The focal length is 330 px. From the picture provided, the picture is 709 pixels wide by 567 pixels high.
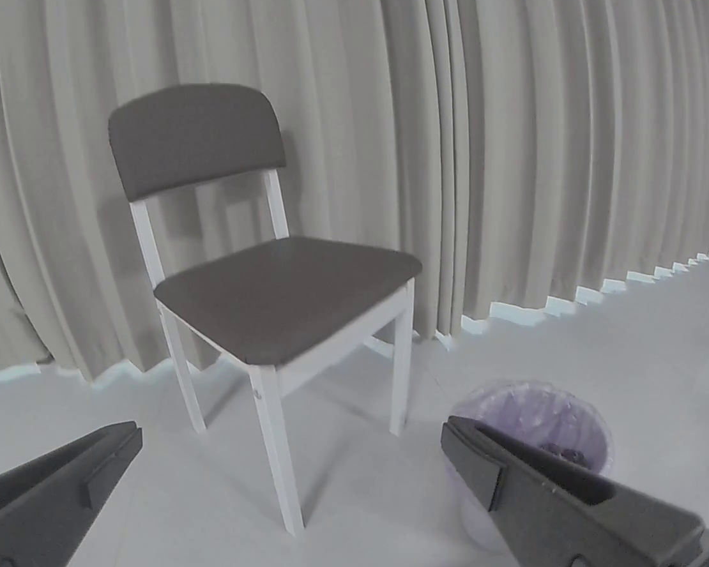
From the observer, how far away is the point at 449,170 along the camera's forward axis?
90.2 centimetres

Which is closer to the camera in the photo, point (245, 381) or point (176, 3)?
point (176, 3)

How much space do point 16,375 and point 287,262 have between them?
1.23 m

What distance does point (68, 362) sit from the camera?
851mm

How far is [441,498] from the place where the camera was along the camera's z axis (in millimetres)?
615

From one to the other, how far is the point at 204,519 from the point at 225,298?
475mm

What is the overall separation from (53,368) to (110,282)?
1.818 feet

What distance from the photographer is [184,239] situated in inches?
32.26

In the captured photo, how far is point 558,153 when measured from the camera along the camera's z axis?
0.99 metres

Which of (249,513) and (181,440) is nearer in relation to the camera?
(249,513)

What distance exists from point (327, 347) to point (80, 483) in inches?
16.01

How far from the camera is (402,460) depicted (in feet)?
2.33

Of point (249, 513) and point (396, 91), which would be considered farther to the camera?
point (396, 91)

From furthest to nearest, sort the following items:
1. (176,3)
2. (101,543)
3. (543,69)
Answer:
(543,69) → (176,3) → (101,543)

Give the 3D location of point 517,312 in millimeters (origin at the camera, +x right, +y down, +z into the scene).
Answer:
(646, 117, 1285)

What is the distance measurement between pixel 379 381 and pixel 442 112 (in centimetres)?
77.0

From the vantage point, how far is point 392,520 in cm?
57.4

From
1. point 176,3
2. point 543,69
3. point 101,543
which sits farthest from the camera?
point 543,69

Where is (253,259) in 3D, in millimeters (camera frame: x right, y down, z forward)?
(-197, -47, 632)

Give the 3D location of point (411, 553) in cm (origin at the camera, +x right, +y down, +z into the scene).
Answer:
(12.5, 48.3, 51.0)

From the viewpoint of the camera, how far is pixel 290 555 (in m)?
0.50

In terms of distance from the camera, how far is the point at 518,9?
2.708ft

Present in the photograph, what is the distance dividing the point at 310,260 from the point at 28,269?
0.90 metres
